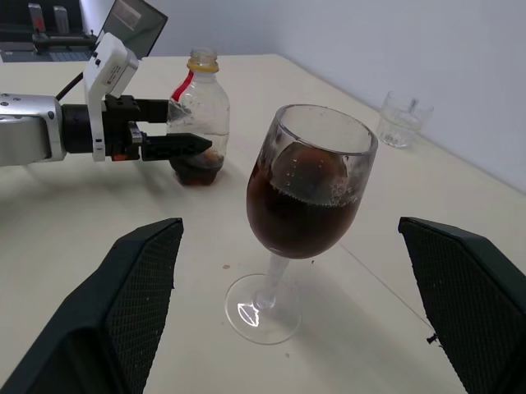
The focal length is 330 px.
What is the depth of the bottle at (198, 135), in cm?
36.4
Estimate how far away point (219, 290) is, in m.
0.288
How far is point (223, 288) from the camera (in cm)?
29.1
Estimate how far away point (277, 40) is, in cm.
87.9
